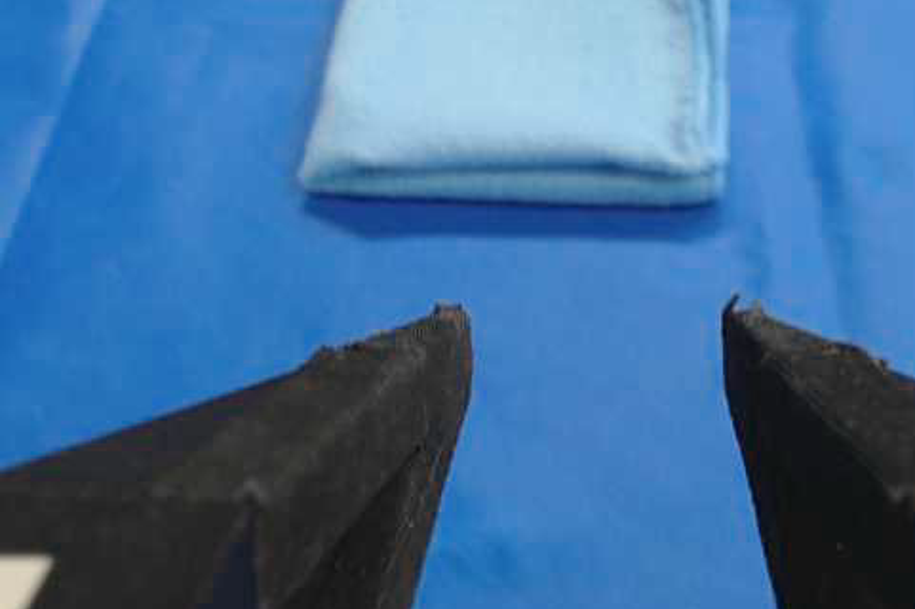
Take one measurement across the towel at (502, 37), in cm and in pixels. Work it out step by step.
Physical size ≈ 14.6 cm
Edges: (333, 37), (725, 37)
Size in the image = 725 − 333 = 392 px
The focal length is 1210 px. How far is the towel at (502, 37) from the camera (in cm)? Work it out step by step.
Depth = focal length × physical size / size in the image = 1210 × 14.6 / 392 = 45.1 cm
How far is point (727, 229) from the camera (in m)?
0.408
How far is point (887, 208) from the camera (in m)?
0.409
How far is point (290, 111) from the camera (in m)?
0.445
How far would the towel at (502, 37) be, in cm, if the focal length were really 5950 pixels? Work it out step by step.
Depth = focal length × physical size / size in the image = 5950 × 14.6 / 392 = 221.6 cm
